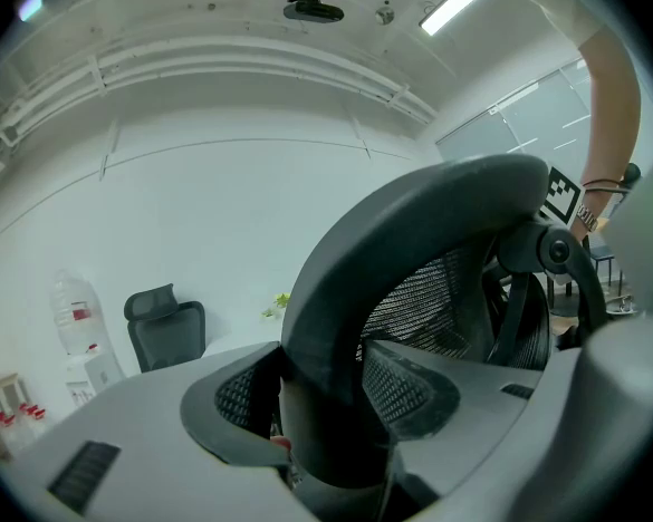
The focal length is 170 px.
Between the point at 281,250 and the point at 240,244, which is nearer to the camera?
the point at 240,244

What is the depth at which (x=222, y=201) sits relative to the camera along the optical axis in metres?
1.143

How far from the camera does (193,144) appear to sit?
1083 millimetres

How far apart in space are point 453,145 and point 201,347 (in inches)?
161.67

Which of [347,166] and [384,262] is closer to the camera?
[384,262]

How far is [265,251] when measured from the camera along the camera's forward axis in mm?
1229

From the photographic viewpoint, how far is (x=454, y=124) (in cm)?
200.4

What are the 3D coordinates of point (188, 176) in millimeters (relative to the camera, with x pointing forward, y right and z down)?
(1040, -1106, -679)

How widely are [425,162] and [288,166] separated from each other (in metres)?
2.759

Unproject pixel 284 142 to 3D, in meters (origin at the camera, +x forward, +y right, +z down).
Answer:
(1.474, -0.423, -1.205)

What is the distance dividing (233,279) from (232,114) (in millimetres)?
1709

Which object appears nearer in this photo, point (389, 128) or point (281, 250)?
point (281, 250)

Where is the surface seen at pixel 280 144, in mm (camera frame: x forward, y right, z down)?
(1453, -450, -1163)

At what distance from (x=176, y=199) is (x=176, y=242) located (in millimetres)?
351

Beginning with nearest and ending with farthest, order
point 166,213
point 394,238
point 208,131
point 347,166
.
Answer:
1. point 394,238
2. point 166,213
3. point 208,131
4. point 347,166

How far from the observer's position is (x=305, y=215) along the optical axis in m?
1.424

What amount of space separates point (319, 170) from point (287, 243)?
0.865 m

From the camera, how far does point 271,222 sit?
1286 mm

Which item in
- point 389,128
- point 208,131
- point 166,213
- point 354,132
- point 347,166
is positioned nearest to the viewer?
point 166,213

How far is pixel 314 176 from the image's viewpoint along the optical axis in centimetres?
154.1

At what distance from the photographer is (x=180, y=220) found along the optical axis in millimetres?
986

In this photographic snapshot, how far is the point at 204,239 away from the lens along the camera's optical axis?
3.449 ft

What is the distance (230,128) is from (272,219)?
3.531 ft
